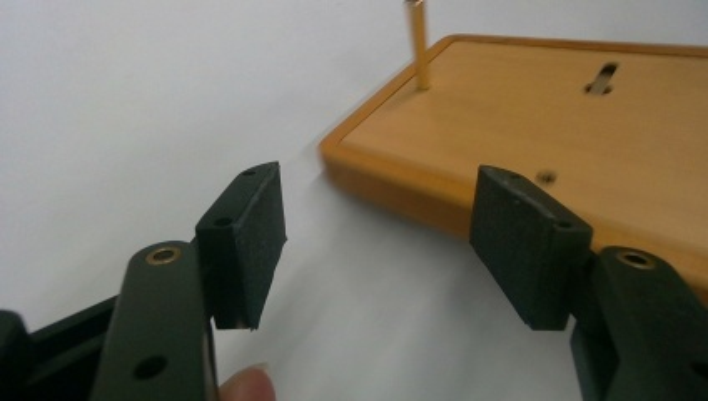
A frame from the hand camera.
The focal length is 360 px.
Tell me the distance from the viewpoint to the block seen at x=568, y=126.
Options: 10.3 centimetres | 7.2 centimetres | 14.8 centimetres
14.8 centimetres
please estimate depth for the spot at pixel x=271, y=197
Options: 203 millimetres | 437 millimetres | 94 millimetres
94 millimetres
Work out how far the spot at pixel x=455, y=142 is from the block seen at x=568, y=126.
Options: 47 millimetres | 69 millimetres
47 millimetres
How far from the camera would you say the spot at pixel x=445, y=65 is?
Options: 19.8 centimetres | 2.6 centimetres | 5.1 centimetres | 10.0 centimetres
19.8 centimetres
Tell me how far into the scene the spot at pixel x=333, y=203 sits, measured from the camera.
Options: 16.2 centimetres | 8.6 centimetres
16.2 centimetres
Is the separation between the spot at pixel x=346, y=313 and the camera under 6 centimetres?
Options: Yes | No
No
